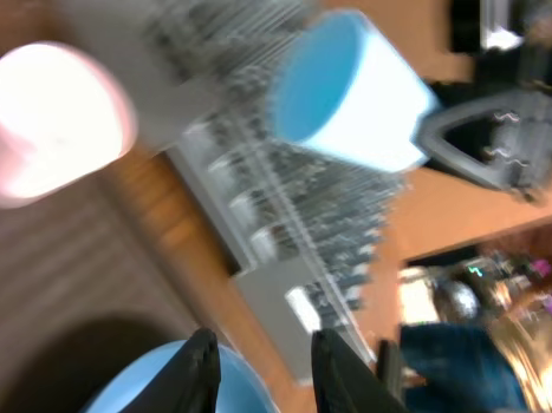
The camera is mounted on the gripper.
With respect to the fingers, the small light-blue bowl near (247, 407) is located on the left.
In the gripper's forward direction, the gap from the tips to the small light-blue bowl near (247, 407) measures 14.4 centimeters.
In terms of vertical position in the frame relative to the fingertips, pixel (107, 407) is further down.
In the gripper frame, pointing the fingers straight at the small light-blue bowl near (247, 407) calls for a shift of 1.6 centimeters left and 21.4 centimeters down.
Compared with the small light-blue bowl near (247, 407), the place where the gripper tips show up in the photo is higher.
